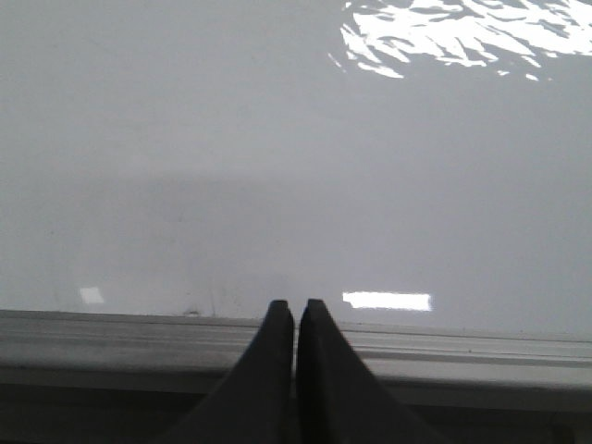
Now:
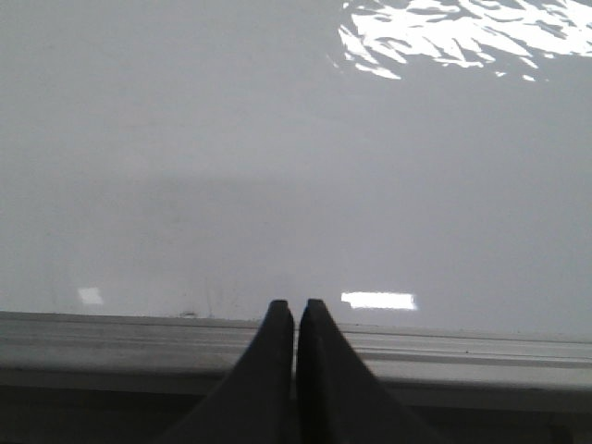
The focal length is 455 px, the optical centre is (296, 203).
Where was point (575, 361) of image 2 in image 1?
[578, 360]
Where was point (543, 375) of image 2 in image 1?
[546, 374]
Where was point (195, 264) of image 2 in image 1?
[198, 262]
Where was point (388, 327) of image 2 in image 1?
[390, 326]
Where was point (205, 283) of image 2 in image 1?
[208, 282]
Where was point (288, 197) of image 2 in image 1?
[290, 196]
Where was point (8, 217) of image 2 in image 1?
[12, 216]
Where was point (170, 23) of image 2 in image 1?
[172, 21]
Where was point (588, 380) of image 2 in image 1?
[591, 379]
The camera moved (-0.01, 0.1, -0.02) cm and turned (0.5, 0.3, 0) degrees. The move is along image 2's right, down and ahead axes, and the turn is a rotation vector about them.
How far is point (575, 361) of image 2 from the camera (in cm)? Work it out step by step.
Same point in image 1: (578, 360)
Lens distortion: small
With the camera's turn undone = (578, 360) rotated by (-0.5, -0.3, 0) degrees = (576, 364)
Shift in y = 364 − 361 = 3 px, too small to triangulate
Estimated depth ≈ 16.0 cm
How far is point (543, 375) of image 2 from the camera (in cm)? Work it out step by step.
Same point in image 1: (546, 374)
Lens distortion: small
With the camera's turn undone = (546, 374) rotated by (-0.5, -0.3, 0) degrees = (544, 378)
Shift in y = 378 − 375 = 3 px, too small to triangulate
Estimated depth ≈ 16.0 cm
